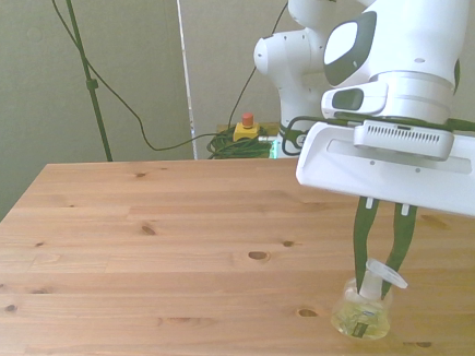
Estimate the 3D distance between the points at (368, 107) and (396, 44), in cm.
6.9
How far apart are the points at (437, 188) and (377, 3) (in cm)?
21.8
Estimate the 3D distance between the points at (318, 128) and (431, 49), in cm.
13.1
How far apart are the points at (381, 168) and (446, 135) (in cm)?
6.8
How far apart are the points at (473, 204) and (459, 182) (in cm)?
2.4
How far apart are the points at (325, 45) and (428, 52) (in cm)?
14.6
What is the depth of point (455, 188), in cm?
41.7
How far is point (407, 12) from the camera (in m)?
0.425
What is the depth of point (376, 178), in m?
0.441
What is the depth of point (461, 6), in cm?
41.9
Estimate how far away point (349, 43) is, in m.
0.480
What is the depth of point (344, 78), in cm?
50.6
